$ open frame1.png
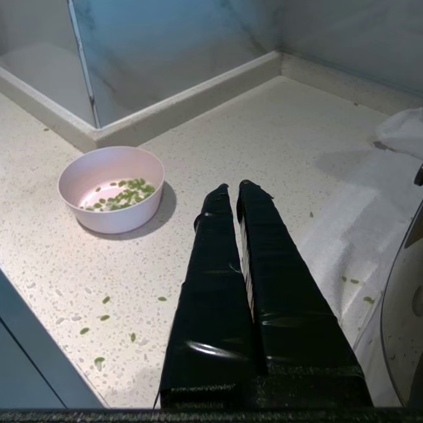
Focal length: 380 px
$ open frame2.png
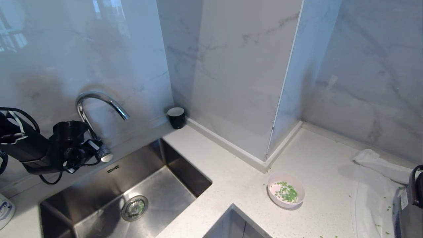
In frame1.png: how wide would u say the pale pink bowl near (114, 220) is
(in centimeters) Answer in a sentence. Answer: My estimate is 11.6 cm.
